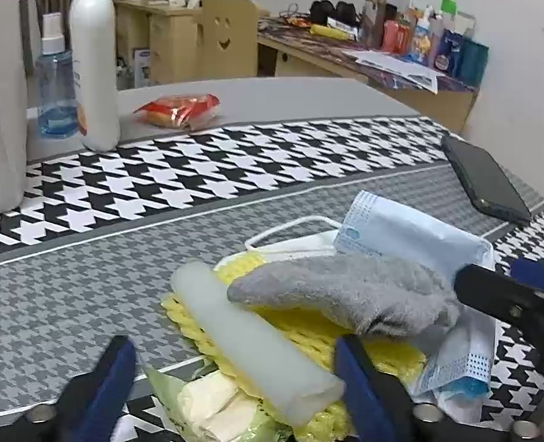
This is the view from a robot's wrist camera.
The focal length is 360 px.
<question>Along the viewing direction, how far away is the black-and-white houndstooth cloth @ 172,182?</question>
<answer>27.0 centimeters</answer>
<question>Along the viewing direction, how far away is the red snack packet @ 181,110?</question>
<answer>33.7 centimeters</answer>
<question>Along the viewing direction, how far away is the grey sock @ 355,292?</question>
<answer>13.2 centimeters</answer>
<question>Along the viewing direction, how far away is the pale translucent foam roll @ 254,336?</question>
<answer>12.6 centimeters</answer>
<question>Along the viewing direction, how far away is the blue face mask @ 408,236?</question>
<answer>19.4 centimeters</answer>
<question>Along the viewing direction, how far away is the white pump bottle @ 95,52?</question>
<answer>24.2 centimeters</answer>
